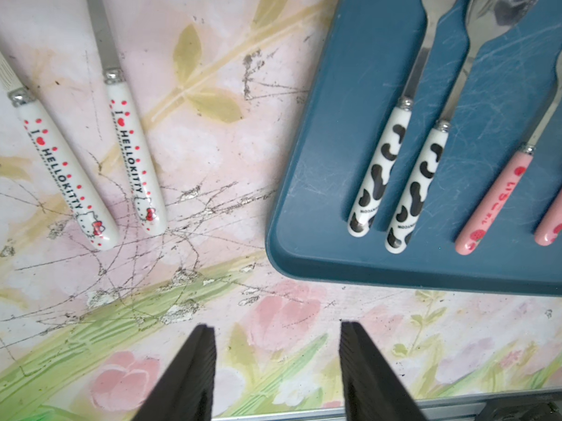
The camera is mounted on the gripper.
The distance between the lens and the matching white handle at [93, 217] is 0.16 m.
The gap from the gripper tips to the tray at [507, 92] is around 0.20 m.
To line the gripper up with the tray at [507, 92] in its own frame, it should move 0.14 m to the right and 0.04 m up.
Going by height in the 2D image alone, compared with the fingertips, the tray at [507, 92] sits higher.
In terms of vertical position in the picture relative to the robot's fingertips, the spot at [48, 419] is further down.
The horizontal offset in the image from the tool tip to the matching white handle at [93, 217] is 0.10 m to the left.
